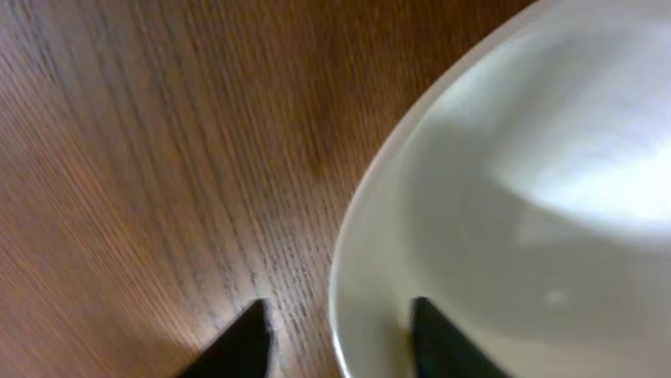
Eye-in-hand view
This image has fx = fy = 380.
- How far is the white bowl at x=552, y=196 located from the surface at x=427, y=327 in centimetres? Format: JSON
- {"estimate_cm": 5.0}
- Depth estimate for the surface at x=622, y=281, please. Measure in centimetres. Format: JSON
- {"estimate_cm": 10.2}
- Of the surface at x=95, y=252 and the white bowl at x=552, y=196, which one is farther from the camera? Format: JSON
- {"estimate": "surface at x=95, y=252"}
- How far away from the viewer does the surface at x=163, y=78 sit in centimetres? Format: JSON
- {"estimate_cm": 10.3}
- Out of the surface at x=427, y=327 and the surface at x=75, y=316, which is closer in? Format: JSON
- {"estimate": "surface at x=427, y=327"}
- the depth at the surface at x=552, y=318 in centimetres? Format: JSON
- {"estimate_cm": 11.0}
